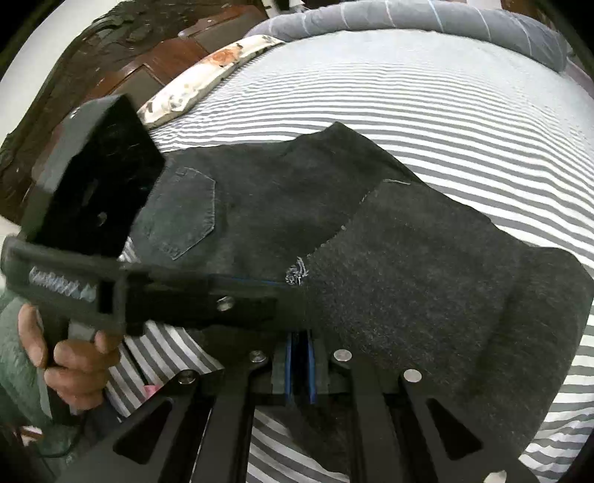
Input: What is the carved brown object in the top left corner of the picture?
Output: It looks like the carved wooden headboard of a bed.
Input: Quick one: depth of the spot at pixel column 412, row 382? In cm, please. Number only.
Output: 6.3
Input: Along the viewing direction, how far away is the spot at pixel column 400, row 281? In cm, please. Number only.
Output: 13.5
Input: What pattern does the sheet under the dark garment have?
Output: It has grey and white stripes.
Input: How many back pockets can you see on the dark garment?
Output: I can see one back pocket.
Input: Distance from camera: which is greater, the floral cushion located at column 200, row 77 or the five-sided back pocket located at column 182, row 211?
Output: floral cushion
Input: Estimate the true distance between the spot at pixel column 412, row 382 and the spot at pixel column 145, row 244. In cm, please. Number only.
Output: 32.6
